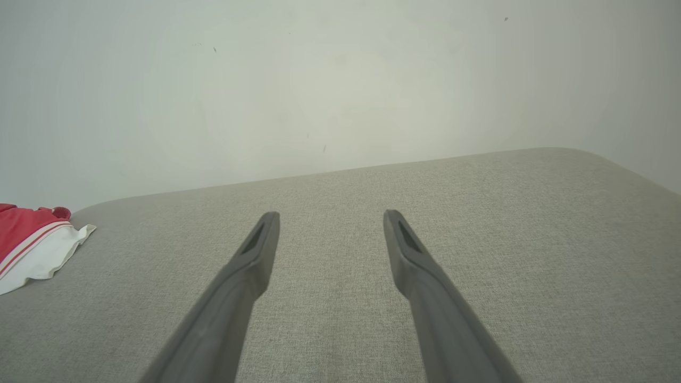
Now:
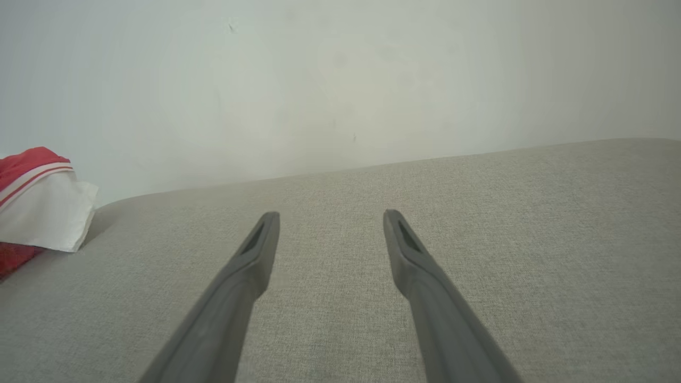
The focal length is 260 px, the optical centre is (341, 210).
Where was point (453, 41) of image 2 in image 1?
[404, 69]
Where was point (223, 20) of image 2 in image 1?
[207, 43]
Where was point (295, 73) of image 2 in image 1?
[271, 91]
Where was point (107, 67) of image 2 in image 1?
[94, 78]
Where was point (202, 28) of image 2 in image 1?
[189, 48]
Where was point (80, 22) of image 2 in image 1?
[70, 36]
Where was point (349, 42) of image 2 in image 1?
[318, 66]
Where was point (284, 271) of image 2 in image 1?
hidden
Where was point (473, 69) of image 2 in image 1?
[421, 92]
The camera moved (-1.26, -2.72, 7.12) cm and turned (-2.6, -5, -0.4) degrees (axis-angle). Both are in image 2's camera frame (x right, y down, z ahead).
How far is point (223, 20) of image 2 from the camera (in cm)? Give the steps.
In image 1: (207, 43)
Lens distortion: small
With the camera's turn undone = (207, 43) rotated by (2.6, 5, 0.4) degrees = (232, 32)
Shift in y = 32 - 20 = 12 px
Pixels from centre = 32 - 210 = -178 px
Depth = (focal length * move down - pixels from centre * move ahead) / shift = (260 * (-2.72) - (-178) * 7.12) / 12 = (-707.2 - (-1267.36)) / 12 = 560.16 / 12 = 46.7 cm
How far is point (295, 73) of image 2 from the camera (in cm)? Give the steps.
In image 1: (271, 91)
Lens distortion: small
With the camera's turn undone = (271, 91) rotated by (2.6, 5, 0.4) degrees = (294, 78)
Shift in y = 78 - 73 = 5 px, too small to triangulate
Depth ≈ 50.1 cm
